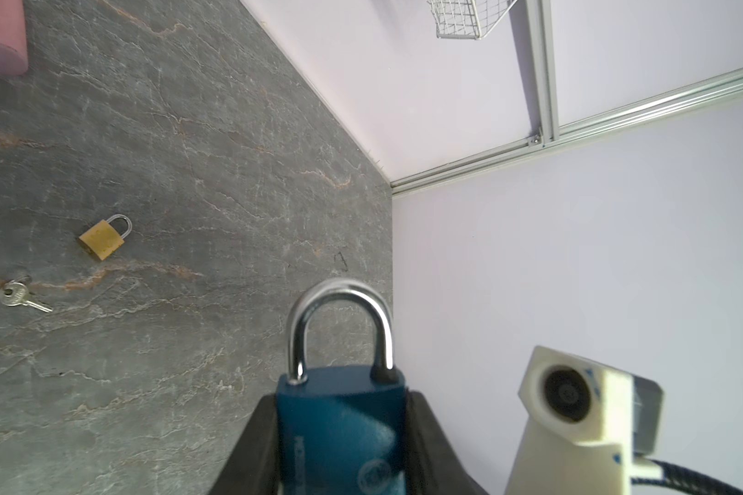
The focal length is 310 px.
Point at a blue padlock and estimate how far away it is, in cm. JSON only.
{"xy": [340, 405], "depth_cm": 8.5}
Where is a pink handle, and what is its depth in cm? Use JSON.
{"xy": [0, 36], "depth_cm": 21.1}
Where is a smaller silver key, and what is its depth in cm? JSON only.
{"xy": [15, 292], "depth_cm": 22.1}
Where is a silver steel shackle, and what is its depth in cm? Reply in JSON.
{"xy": [336, 289], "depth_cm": 9.3}
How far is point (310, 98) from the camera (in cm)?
60.5
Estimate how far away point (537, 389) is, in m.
0.14
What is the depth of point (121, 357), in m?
0.27
